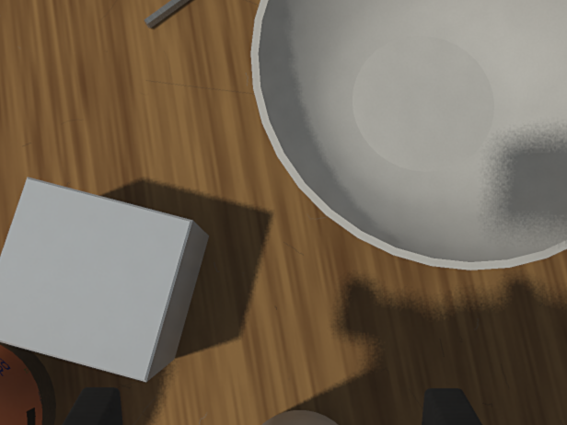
Operator: Estimate, in the real 3D scene, the distance from the bowl at (461, 114) to the surface at (388, 233). Measure in cm.
Robot: 8.5
Operator: How far away does the bowl at (461, 114) sit from the point where this was shot (cm)?
Robot: 25.7
Operator: Find the depth of the surface at (286, 345). Measure in cm.
Robot: 24.2
Operator: please estimate depth for the box at (94, 281)
Measure in cm.
Robot: 18.4
Operator: Could you estimate how far the surface at (381, 349) is from the camera (cm)?
Robot: 24.3
Operator: What is the depth value of the surface at (29, 28) (cm)?
Robot: 25.9
Operator: How far into the scene is the surface at (395, 17), counting from the camera (cm)?
Robot: 26.1
Operator: What's the depth to the surface at (167, 131) (cm)?
Robot: 25.4
